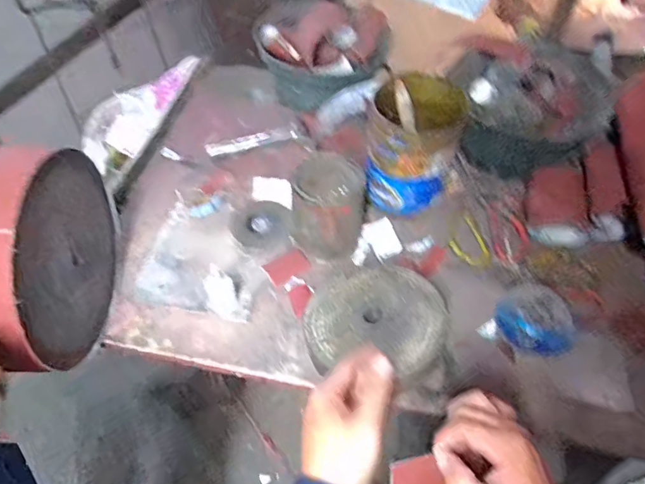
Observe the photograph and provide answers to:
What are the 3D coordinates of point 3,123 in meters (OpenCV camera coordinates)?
(-1.440, -0.534, 2.265)

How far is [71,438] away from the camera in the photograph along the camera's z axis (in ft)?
4.909

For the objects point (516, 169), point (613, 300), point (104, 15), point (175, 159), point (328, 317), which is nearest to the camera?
point (328, 317)

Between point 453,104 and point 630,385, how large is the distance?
1.405 ft

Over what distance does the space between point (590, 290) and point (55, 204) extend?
2.195 ft

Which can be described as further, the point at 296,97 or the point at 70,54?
the point at 70,54

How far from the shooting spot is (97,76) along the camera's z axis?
6.508ft

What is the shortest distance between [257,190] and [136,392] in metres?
1.067

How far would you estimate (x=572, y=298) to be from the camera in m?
0.670

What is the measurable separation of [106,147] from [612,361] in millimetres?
953

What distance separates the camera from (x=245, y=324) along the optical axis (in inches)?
25.62

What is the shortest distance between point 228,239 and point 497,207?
40.2 centimetres

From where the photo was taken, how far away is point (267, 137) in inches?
33.01

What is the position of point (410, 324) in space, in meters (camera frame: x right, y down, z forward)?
(0.101, 0.094, 0.571)

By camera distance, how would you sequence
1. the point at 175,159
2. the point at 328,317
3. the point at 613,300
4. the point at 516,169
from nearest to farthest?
the point at 328,317 < the point at 613,300 < the point at 516,169 < the point at 175,159

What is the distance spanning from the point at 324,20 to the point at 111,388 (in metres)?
1.252

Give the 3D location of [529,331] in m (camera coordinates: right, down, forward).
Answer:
(0.266, 0.115, 0.642)

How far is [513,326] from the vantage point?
644 mm

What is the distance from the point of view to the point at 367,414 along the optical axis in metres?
0.392

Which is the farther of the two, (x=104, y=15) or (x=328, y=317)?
(x=104, y=15)

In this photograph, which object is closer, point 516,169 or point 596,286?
point 596,286

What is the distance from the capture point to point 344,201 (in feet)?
2.101

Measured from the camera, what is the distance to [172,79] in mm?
1050
